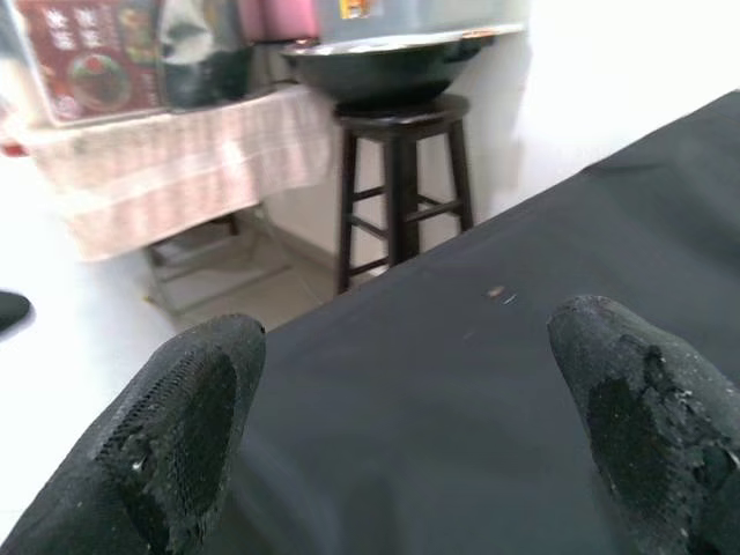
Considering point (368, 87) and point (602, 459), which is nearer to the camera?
point (602, 459)

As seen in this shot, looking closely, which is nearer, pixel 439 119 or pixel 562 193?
pixel 562 193

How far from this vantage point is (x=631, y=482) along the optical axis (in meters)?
0.073

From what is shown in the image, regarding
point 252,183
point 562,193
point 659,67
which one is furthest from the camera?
point 252,183

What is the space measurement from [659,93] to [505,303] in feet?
2.266

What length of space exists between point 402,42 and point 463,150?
0.241m

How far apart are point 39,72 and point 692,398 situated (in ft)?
3.205

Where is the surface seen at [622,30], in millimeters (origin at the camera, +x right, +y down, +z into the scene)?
(395, -378, 731)

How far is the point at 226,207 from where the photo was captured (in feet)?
3.182

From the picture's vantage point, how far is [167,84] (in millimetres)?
879

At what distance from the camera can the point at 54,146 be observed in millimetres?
756

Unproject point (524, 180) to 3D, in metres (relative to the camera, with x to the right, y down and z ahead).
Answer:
(0.316, -0.187, 0.961)

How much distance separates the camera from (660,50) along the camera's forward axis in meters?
0.704

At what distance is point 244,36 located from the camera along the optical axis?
0.969 m

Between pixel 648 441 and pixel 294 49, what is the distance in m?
0.916

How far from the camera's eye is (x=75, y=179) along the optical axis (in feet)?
2.577

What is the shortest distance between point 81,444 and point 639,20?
886 millimetres

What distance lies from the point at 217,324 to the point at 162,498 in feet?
0.114

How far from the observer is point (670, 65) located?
704 millimetres

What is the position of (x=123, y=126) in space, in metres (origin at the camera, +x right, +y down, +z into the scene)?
(-0.430, -0.252, 0.809)

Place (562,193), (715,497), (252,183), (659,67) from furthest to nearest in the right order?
(252,183) → (659,67) → (562,193) → (715,497)

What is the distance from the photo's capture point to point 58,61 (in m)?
0.773

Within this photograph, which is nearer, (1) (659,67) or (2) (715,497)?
(2) (715,497)
